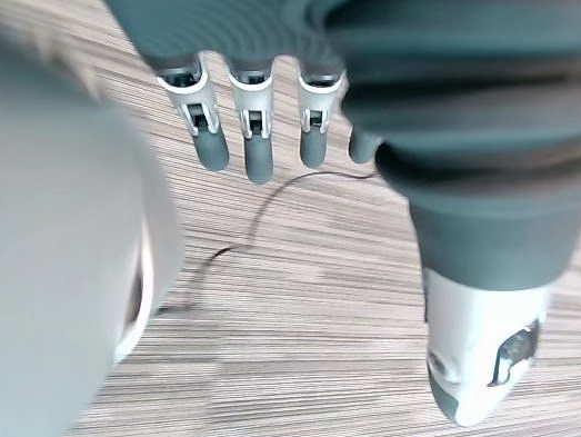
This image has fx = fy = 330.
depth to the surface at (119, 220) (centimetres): 15
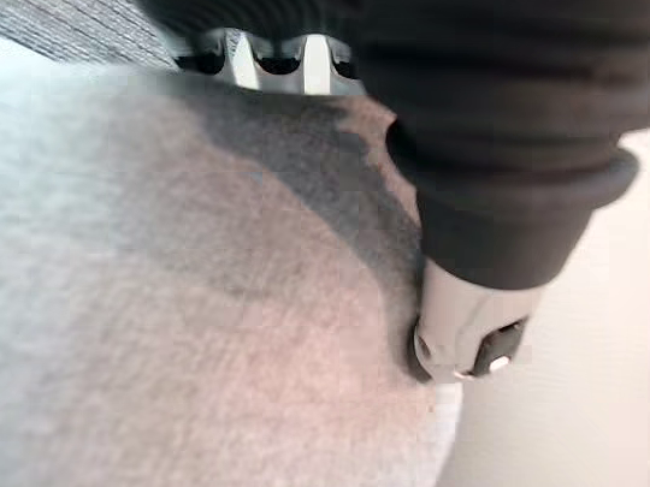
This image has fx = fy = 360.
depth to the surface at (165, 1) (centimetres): 7
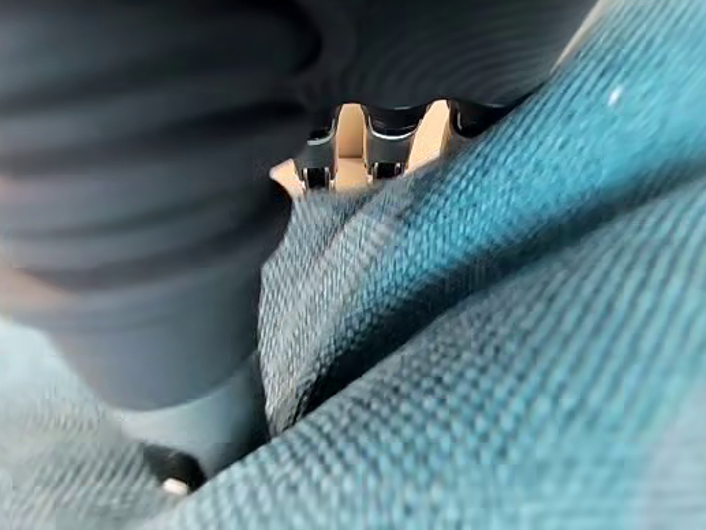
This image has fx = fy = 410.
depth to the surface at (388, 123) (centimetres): 15
